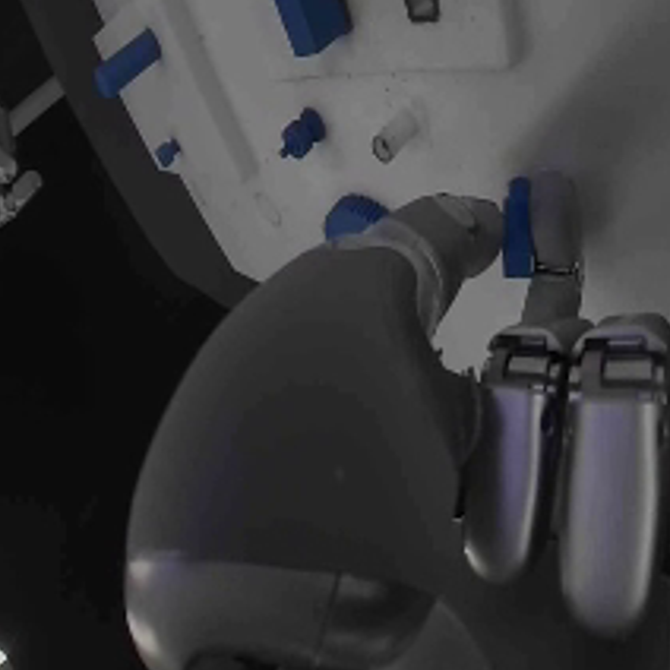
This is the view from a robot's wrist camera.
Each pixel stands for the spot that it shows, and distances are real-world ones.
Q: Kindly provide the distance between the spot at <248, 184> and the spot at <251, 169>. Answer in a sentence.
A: As the crow flies, the spot at <248, 184> to the spot at <251, 169> is 3.0 cm.
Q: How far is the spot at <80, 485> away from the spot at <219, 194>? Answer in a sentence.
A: As the crow flies, the spot at <80, 485> to the spot at <219, 194> is 130.9 cm.
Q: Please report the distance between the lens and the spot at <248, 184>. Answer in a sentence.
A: Along the camera's viewing axis, the spot at <248, 184> is 28.2 cm out.
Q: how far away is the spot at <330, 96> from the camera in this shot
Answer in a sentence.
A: The z-distance from the camera to the spot at <330, 96> is 17.1 cm.
